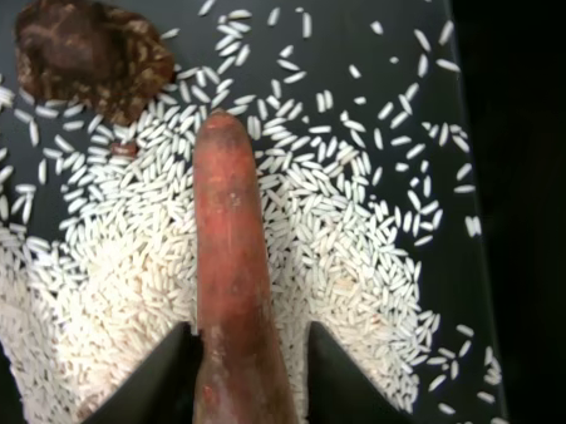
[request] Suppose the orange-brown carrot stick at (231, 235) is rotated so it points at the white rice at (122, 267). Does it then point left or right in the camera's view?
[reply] Left
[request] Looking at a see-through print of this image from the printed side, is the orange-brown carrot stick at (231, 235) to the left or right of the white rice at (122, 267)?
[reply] Right
